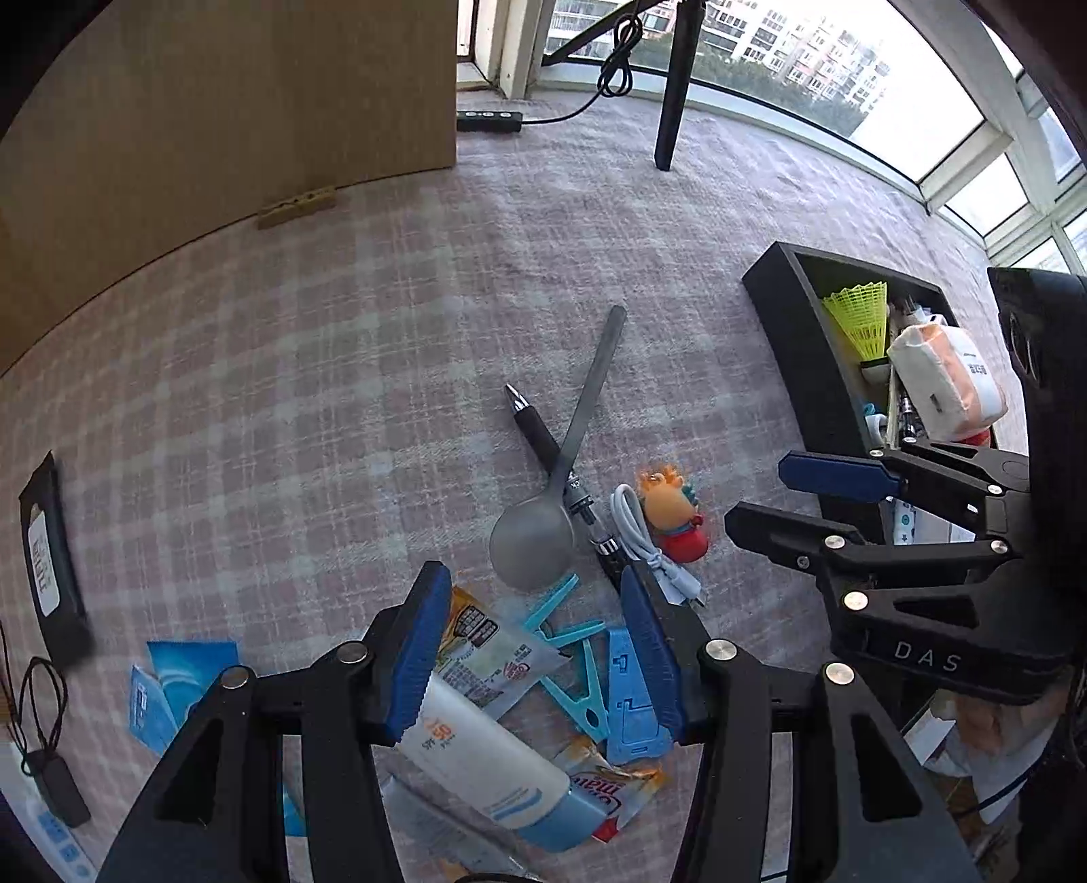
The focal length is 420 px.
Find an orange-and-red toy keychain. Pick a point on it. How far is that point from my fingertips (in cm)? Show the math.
Where the fingertips would meet: pixel (537, 569), depth: about 13.1 cm
Orange-and-red toy keychain: pixel (672, 515), depth: about 19.4 cm
Forward = object depth - fingertip depth = 19.4 - 13.1 = 6.3 cm
Right of the fingertips: about 6.5 cm
Down from the fingertips: about -0.8 cm
Total distance = sqrt(forward^2 + right^2 + down^2) = sqrt(6.3^2 + 6.5^2 + (-0.8)^2) = 9.1 cm
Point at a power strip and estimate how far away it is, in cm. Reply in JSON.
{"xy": [490, 122], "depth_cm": 25.8}
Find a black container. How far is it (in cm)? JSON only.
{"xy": [802, 367], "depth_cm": 22.7}
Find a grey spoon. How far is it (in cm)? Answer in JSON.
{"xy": [532, 545], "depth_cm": 20.1}
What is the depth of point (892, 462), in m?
0.136
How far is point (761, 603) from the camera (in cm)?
21.2
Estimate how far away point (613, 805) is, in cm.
16.4
